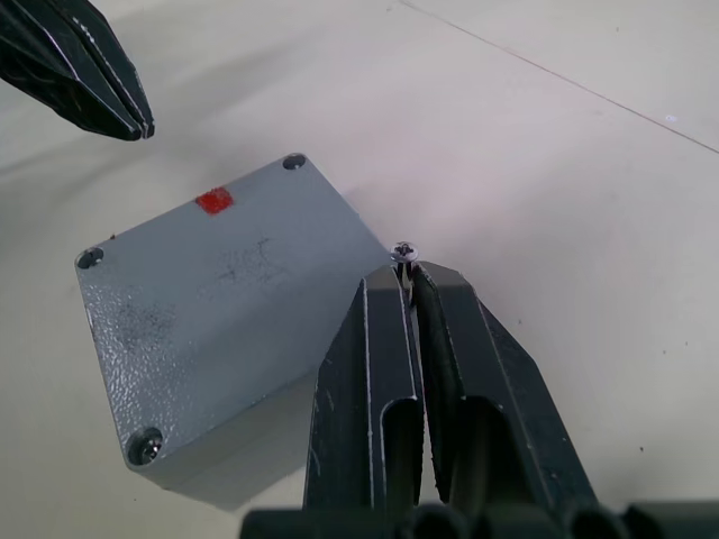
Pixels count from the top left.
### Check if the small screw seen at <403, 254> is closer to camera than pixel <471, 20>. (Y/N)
Y.

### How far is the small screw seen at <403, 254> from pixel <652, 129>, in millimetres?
195 mm.

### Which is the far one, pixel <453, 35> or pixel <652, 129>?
Pixel <453, 35>.

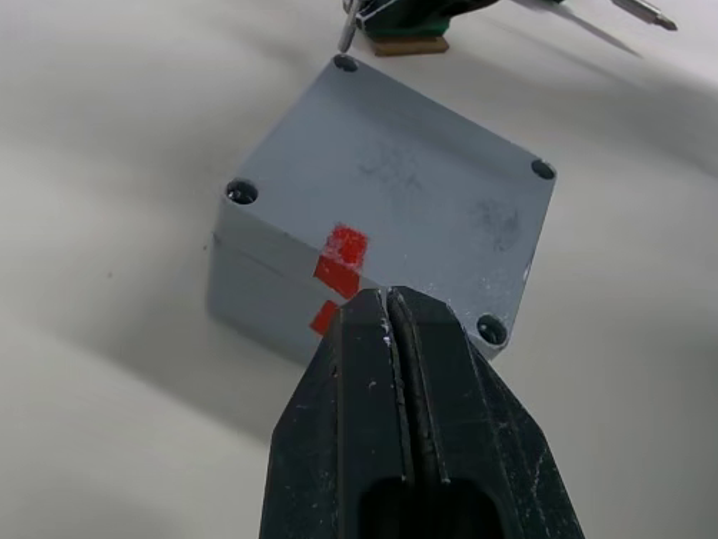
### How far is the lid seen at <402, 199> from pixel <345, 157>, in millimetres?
19 mm.

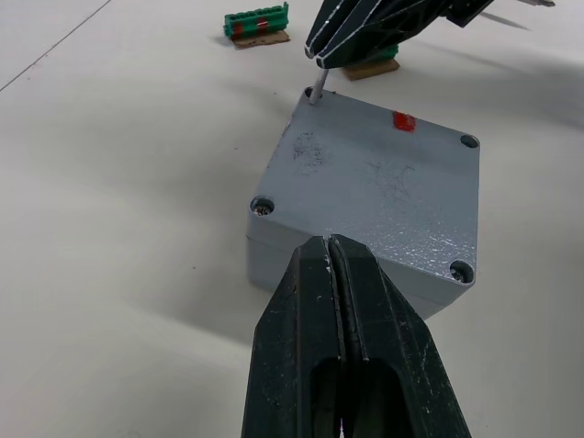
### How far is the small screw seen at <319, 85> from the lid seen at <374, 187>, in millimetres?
46 mm.

